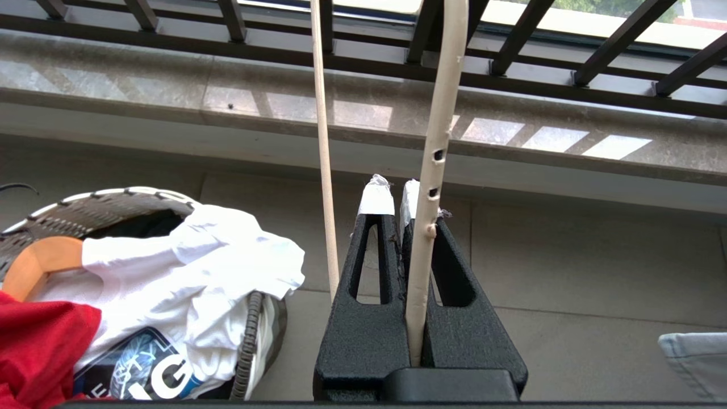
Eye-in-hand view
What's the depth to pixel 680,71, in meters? ~0.499 meters
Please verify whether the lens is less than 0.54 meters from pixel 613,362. No
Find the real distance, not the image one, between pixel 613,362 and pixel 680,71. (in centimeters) ~54.9 centimeters
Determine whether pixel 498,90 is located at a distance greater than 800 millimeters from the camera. No
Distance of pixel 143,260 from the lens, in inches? ~16.1 inches
